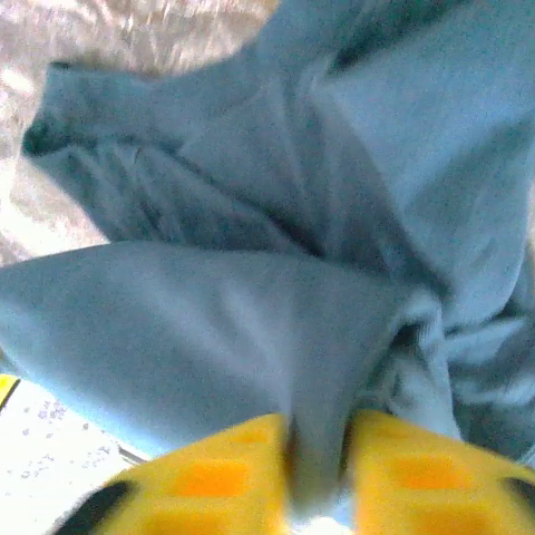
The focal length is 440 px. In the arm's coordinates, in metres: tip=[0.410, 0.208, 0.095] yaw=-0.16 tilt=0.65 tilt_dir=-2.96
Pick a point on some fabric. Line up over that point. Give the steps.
Fabric: pixel (311, 195)
Spot straight below the gripper: (401, 326)
Offset right in the picture ≈ -0.052 m
Offset up in the picture ≈ 0.012 m
Picture right, in the arm's axes = (cos(yaw), sin(yaw)) = (cos(-0.16), sin(-0.16)) = (0.987, -0.159)
Picture up, in the arm's axes = (-sin(yaw), cos(yaw)) = (0.159, 0.987)
Move = offset right * picture right + offset up * picture up = -0.052 * (0.987, -0.159) + 0.012 * (0.159, 0.987) = (-0.049, 0.020) m
Target = tip + move = (0.410, 0.208) + (-0.049, 0.020) = (0.361, 0.228) m
Distance to move = sqrt((-0.049)^2 + 0.020^2) = 0.053 m
Already lined up (within 0.02 m)? 0.053 >= 0.02, so no
